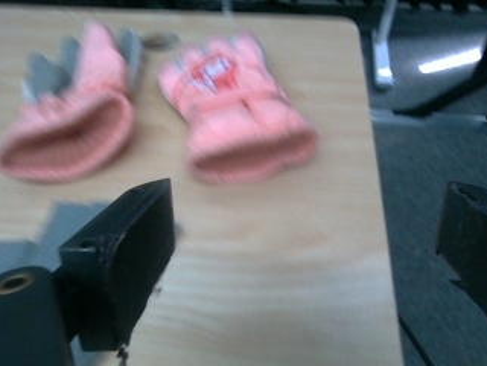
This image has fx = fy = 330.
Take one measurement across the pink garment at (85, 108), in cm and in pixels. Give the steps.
True size ≈ 12.8 cm
Edge pixels: (31, 179), (124, 60)
Apparent size = √((124 - 31)² + (179 - 60)²) = 151 px
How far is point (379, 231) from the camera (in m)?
0.230
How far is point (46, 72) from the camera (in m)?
0.311
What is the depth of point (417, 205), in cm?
98.7
